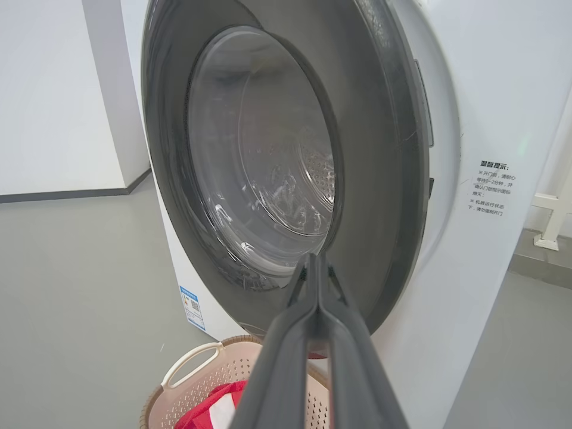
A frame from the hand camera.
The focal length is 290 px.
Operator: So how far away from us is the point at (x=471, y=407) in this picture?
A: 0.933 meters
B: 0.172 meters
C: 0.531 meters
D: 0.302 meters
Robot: C: 0.531 meters
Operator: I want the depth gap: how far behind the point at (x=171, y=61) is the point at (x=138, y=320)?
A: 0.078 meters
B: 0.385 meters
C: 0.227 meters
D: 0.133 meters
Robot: B: 0.385 meters
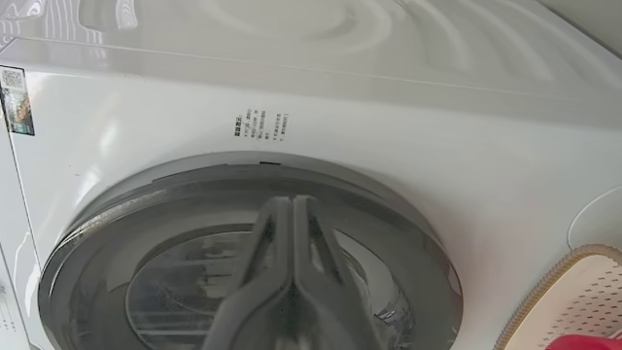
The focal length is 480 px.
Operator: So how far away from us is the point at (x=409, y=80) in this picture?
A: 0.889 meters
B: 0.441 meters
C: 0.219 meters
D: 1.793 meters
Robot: B: 0.441 meters
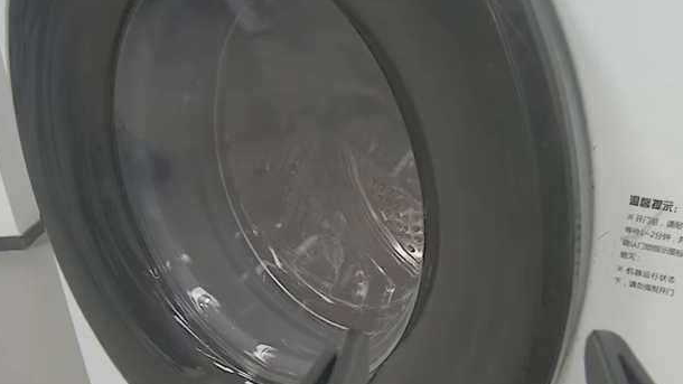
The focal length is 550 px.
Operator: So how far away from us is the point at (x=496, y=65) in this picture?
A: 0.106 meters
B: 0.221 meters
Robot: B: 0.221 meters
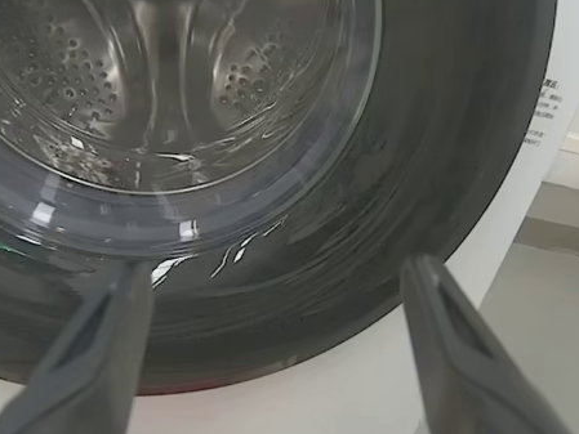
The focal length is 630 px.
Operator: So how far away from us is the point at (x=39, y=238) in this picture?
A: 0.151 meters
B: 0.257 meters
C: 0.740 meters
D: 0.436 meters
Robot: D: 0.436 meters
